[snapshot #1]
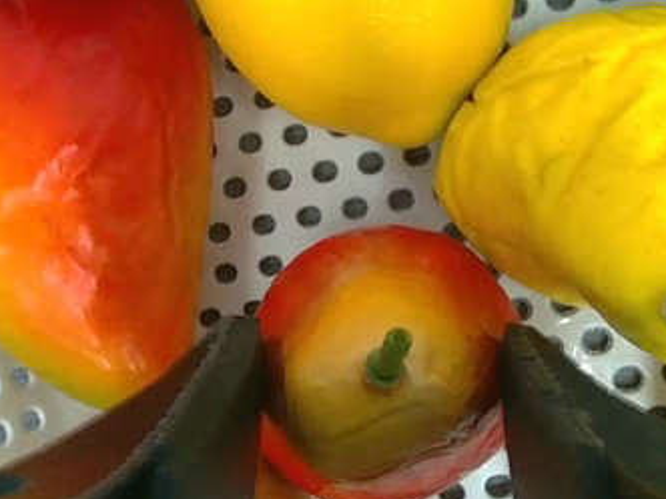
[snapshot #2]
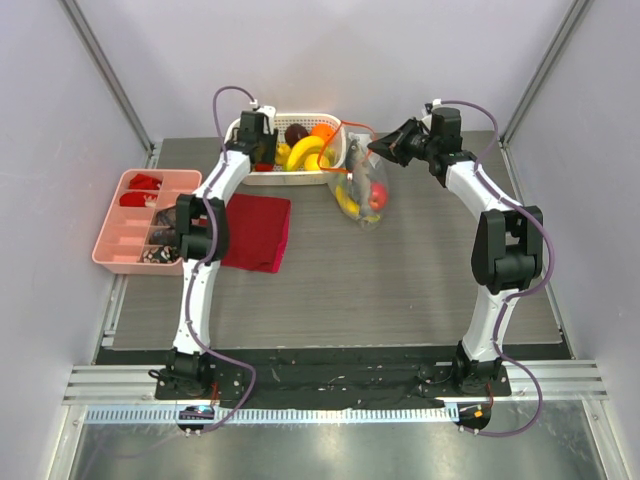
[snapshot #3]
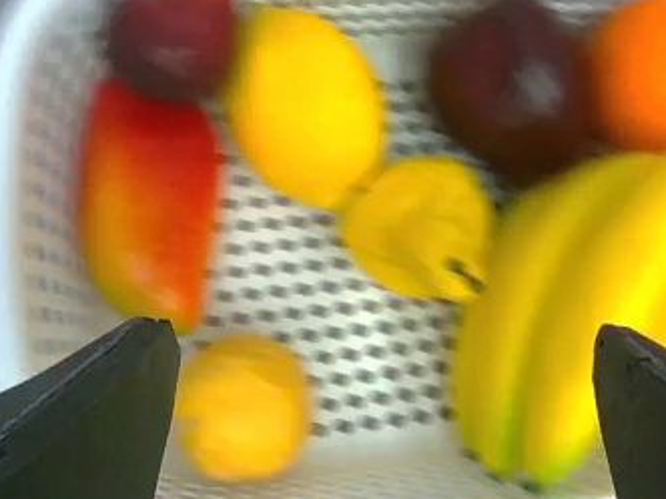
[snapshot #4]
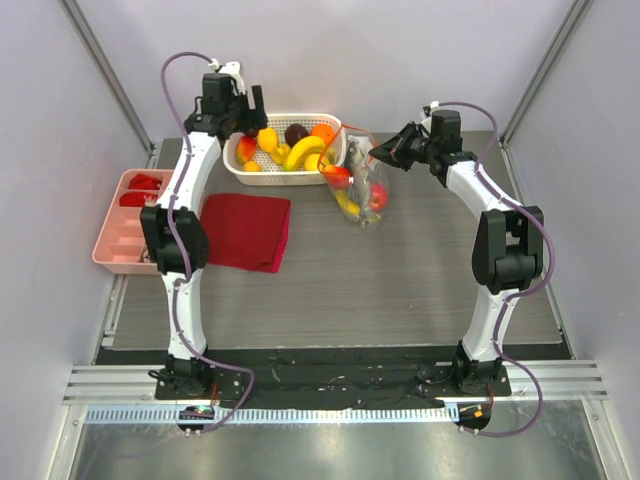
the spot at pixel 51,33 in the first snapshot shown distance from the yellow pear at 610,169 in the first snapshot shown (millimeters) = 112
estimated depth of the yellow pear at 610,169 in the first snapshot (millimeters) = 125
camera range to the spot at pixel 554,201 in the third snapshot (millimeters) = 323
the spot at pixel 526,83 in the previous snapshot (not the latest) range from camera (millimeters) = 321
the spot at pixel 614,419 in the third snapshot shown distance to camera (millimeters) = 132
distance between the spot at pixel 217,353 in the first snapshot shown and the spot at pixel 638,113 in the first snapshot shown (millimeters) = 81
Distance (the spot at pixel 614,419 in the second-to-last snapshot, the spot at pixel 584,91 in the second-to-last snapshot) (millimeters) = 234
